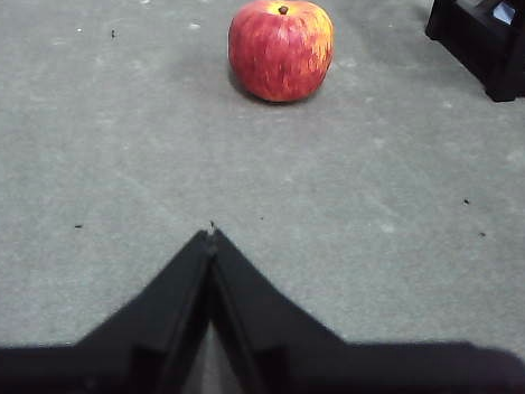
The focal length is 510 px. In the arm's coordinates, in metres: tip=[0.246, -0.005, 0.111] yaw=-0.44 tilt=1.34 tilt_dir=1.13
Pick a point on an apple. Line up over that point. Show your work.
Apple: at (279, 37)
Spot straight below the gripper: below the image
Offset right in the image ≈ 0.045 m
Offset up in the image ≈ 0.235 m
Image right, in the arm's axes = (cos(yaw), sin(yaw)) = (cos(-0.44), sin(-0.44)) = (0.905, -0.426)
Image up, in the arm's axes = (-sin(yaw), cos(yaw)) = (0.426, 0.905)
Move = offset right × image right + offset up × image up = 0.045 × (0.905, -0.426) + 0.235 × (0.426, 0.905) = (0.141, 0.194) m
Goal = tip + move = (0.246, -0.005) + (0.141, 0.194) = (0.387, 0.189) m
Distance to move = √(0.141² + 0.194²) = 0.240 m
Lined up to begin with (within 0.02 m)? 0.240 ≥ 0.02, so no
